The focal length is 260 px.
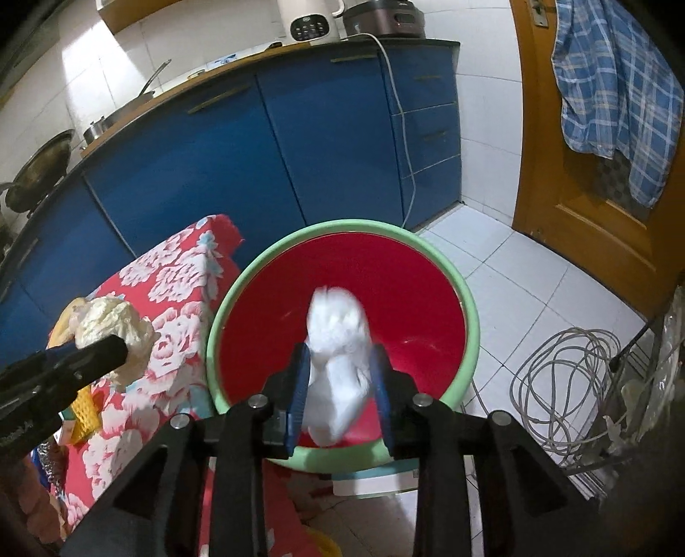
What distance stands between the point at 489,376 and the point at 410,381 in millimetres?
684

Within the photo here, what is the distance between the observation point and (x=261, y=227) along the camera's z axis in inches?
27.27

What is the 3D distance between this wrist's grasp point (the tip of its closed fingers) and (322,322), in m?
0.020

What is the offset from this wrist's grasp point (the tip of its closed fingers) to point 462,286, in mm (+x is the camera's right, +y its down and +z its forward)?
(104, -34, 81)

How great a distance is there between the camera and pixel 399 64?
601 millimetres

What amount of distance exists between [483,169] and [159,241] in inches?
47.29

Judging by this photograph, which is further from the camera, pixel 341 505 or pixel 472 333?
pixel 341 505

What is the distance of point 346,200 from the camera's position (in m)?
0.796

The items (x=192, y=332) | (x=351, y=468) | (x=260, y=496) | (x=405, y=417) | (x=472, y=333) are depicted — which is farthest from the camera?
(x=192, y=332)

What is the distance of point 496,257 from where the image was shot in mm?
886

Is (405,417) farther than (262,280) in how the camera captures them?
No

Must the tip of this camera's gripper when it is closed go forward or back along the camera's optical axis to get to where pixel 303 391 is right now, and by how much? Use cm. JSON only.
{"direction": "back", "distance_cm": 3.4}

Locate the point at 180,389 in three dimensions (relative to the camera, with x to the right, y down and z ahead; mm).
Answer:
(-133, 88, 176)

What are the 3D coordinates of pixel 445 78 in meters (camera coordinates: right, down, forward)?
(0.398, -0.776, 0.711)

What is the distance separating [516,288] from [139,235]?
3.775 feet

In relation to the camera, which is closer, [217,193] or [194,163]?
[194,163]

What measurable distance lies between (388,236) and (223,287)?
0.702ft

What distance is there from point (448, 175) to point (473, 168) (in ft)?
0.442

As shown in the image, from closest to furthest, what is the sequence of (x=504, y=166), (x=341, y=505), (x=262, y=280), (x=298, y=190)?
(x=262, y=280) → (x=341, y=505) → (x=298, y=190) → (x=504, y=166)

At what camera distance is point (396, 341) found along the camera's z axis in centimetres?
37.9

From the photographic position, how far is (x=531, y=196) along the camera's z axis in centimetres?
77.7

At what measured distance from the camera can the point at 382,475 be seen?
0.310m

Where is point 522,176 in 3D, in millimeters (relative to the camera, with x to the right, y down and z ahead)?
(690, -406, 761)

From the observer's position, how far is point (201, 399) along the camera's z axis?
16.8cm

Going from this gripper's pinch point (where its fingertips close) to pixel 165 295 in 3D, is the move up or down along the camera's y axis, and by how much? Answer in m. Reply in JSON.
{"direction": "up", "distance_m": 0.022}

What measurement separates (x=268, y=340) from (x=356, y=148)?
63.6 cm

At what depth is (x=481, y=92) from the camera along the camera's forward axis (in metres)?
0.697
